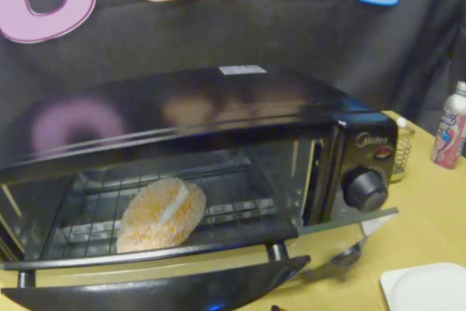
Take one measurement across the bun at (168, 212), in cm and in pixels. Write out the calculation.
Actual size ≈ 6.8 cm
Endpoints: (121, 218), (206, 208)
Apparent size = √((206 - 121)² + (218 - 208)²) = 86 px
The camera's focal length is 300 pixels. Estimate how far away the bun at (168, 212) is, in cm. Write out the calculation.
Depth = focal length · actual size / apparent size = 300 · 6.8 / 86 = 23.7 cm
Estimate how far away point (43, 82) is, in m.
0.561
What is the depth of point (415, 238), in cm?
31.6
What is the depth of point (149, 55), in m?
0.558
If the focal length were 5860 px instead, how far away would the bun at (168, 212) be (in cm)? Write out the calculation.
Depth = focal length · actual size / apparent size = 5860 · 6.8 / 86 = 463.3 cm
